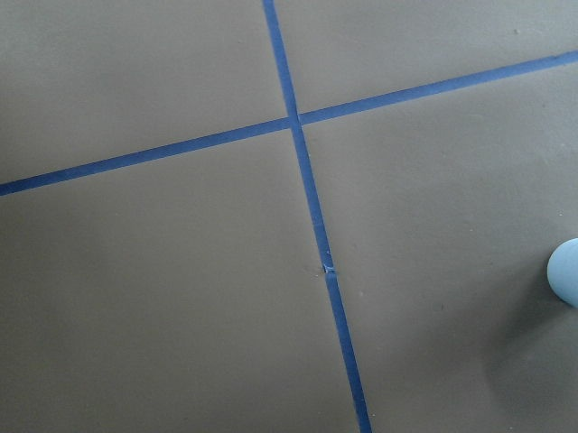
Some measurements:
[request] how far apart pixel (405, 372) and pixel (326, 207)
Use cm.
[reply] around 15.5 cm
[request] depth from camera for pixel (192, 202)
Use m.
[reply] around 0.360 m
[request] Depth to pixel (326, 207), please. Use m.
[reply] around 0.359 m
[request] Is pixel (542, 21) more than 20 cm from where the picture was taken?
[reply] yes
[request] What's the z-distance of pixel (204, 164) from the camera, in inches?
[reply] around 14.2 in
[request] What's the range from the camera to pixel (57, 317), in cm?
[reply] around 35.8 cm
